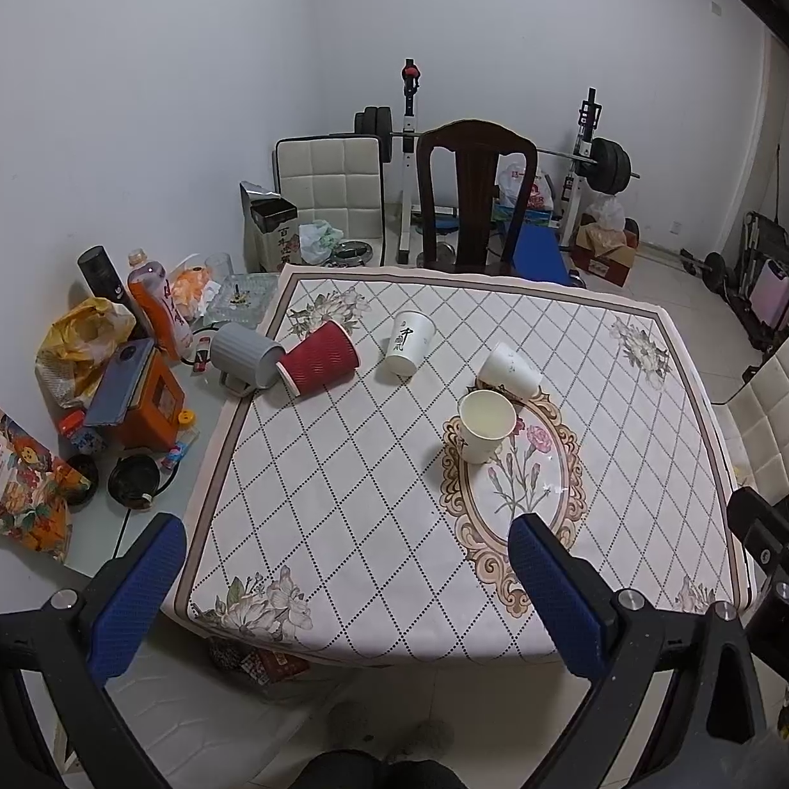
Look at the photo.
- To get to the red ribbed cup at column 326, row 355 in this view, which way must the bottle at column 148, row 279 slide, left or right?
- right
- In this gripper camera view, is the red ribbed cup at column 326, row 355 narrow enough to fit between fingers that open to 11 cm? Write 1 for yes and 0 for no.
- 1
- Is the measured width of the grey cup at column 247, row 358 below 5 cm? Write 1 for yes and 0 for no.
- 0
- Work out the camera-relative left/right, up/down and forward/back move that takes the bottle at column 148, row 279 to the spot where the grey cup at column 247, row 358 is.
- right 16.6 cm / down 12.8 cm / forward 2.5 cm
